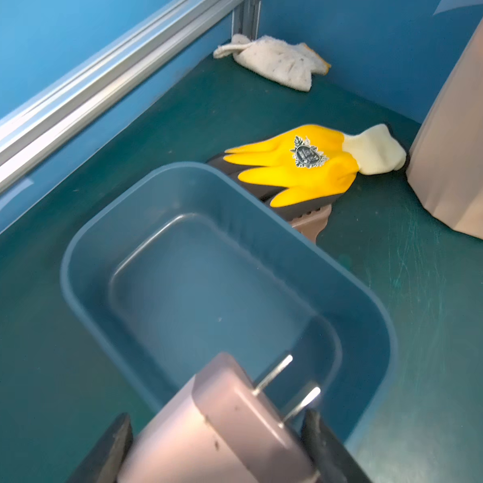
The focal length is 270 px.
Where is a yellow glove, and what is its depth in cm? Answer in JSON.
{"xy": [294, 162], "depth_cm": 28.7}
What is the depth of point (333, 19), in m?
0.35
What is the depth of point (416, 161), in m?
0.29
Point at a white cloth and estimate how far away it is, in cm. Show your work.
Location: (273, 62)
Endpoints: (231, 39), (319, 74)
Apparent size = sqrt((319 - 231)^2 + (74 - 39)^2) = 95 px
Real size: about 14.2 cm
Depth = focal length * real size / apparent size = 270 * 14.2 / 95 = 40.4 cm
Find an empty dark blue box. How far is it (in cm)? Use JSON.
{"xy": [85, 250], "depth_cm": 22.8}
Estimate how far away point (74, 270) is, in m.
0.22
